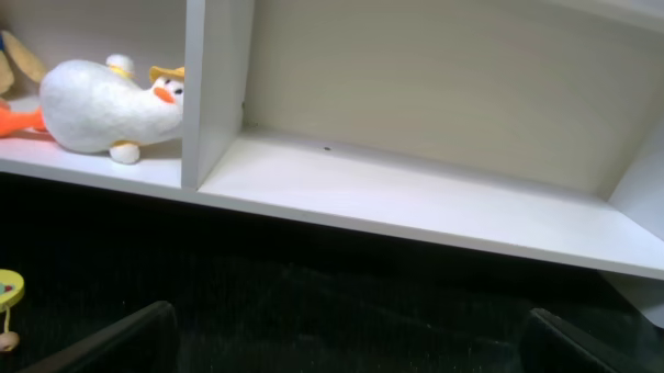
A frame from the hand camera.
Tell me the sideways distance I'd have to cover to line up with the white duck. No need to be exact. 200 mm to the left.
Would moving the gripper 90 mm in its pointing direction leave it still before the white duck? Reply YES or NO. YES.
